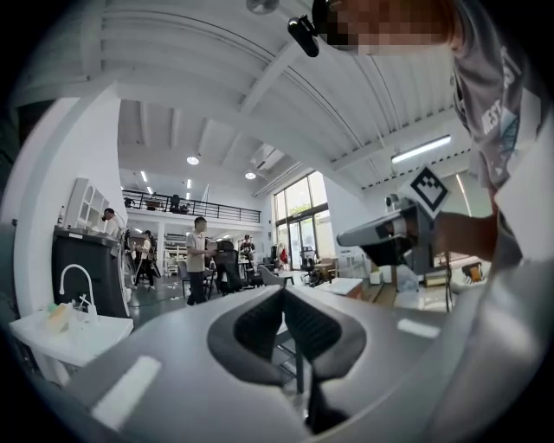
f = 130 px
What's the z-distance of the spot at pixel (200, 144) from the camera?
=> 5.10m, roughly.
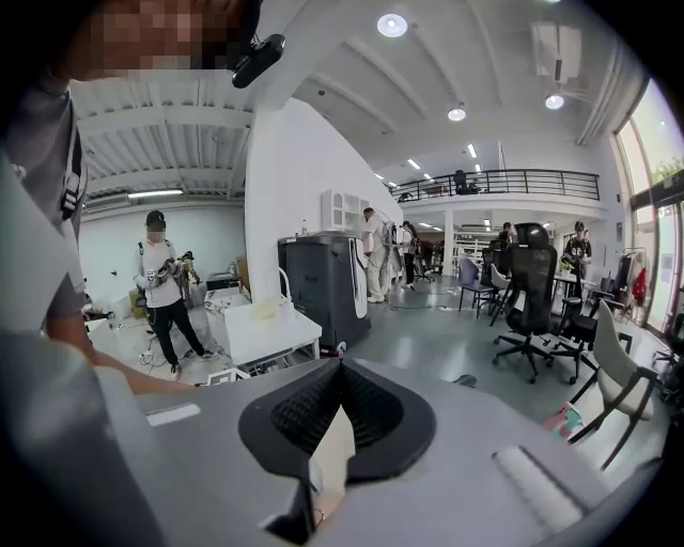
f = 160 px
What's the z-distance of the spot at pixel (203, 325) from the camera?
=> 2.24m, roughly.
